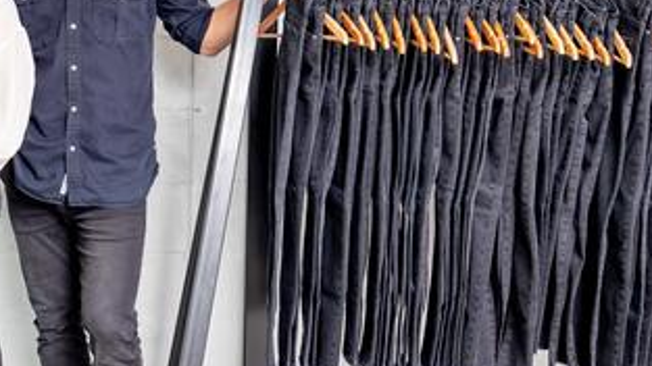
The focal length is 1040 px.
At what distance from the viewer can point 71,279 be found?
2.48 meters

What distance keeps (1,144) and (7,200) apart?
322 millimetres

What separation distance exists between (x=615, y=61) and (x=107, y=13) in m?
1.14

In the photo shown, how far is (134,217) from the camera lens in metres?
2.42

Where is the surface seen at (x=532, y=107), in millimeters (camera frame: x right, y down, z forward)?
(445, -166, 2319)

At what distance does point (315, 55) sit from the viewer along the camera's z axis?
2.24 metres

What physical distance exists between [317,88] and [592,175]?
635 millimetres

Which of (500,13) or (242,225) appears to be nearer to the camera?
(500,13)

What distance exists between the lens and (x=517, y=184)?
2.36m

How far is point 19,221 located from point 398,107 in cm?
93

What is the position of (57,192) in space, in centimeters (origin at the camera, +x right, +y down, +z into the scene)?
(-61, 2, 232)

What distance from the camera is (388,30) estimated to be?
7.36 feet

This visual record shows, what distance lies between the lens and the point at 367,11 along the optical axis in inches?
87.9

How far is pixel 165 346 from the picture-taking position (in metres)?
2.81

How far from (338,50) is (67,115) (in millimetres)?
629

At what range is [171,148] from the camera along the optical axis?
2740 mm

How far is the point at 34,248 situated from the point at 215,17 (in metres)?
0.70

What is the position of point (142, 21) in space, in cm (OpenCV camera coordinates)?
(-43, -38, 239)

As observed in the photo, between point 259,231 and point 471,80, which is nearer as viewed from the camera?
point 471,80

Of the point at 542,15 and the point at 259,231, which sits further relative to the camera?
the point at 259,231

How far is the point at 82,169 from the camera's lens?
2.32 m
